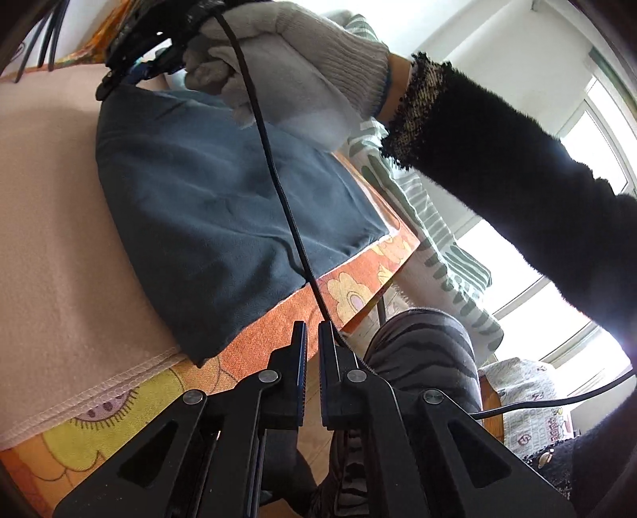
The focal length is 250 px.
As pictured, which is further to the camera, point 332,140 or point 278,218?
point 278,218

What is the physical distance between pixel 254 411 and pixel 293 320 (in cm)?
12.9

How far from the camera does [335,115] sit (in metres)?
0.15

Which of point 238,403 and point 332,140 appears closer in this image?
point 238,403

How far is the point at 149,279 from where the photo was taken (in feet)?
0.37

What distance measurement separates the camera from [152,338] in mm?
112

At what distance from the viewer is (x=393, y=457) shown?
0.04m

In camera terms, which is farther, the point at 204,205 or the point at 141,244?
the point at 204,205

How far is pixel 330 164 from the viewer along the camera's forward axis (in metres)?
0.29

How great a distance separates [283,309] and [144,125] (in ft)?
0.64

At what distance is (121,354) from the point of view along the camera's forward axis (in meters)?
0.09

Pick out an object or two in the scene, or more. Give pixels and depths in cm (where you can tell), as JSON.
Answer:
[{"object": "dark blue-grey pants", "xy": [223, 222], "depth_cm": 14.8}, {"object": "black cable", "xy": [275, 179]}, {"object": "orange flowered tablecloth", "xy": [350, 287], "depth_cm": 26.5}, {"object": "beige blanket", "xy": [52, 222]}]

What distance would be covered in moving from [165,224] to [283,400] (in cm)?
11.3

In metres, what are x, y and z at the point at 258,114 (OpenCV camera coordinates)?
(-0.039, -0.105, 0.145)

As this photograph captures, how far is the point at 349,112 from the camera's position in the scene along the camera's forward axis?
0.14 meters

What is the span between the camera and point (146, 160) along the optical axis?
133mm

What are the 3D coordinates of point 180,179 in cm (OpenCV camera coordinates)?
(-9.4, -6.1, 14.7)

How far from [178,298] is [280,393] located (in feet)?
0.25
